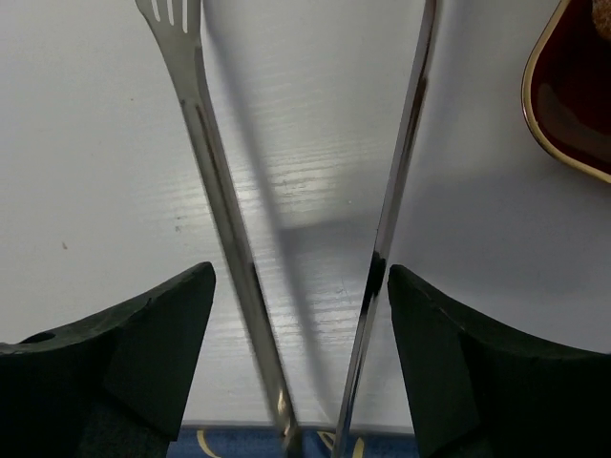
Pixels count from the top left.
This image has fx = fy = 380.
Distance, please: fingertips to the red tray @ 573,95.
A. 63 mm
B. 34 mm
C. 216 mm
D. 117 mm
D.
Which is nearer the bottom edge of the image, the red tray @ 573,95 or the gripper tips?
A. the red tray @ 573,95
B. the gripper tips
B.
